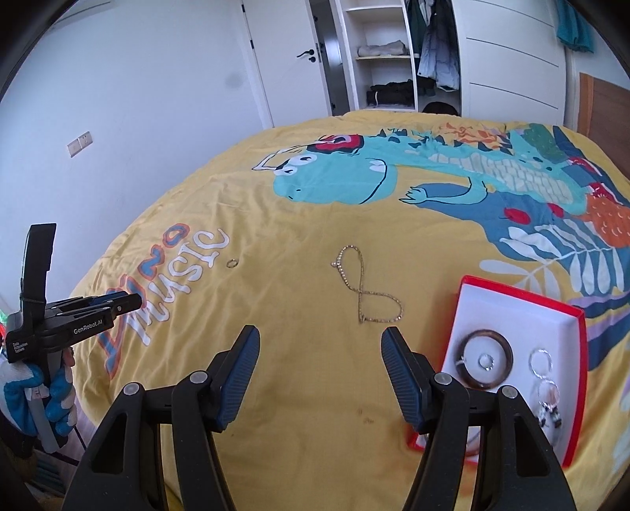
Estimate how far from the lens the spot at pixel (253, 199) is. ~55.8 centimetres
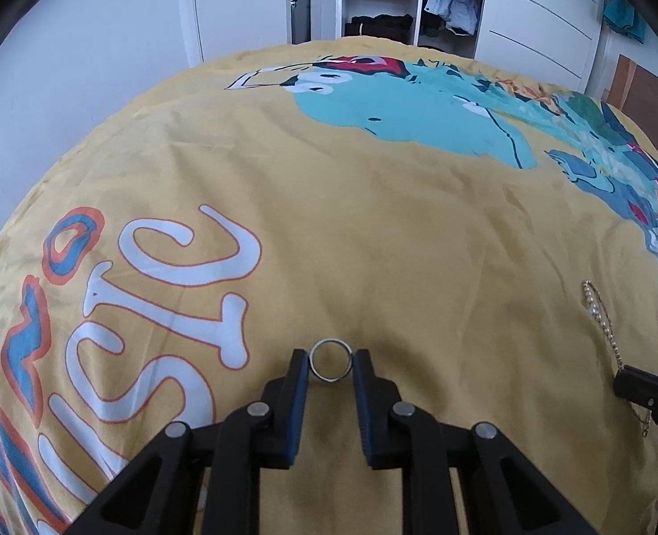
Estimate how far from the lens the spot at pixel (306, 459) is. ~9.0 centimetres
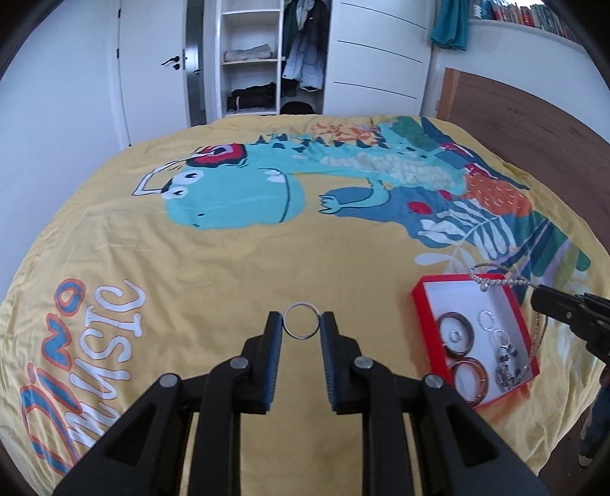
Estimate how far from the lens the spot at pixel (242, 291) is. ~32.1 centimetres
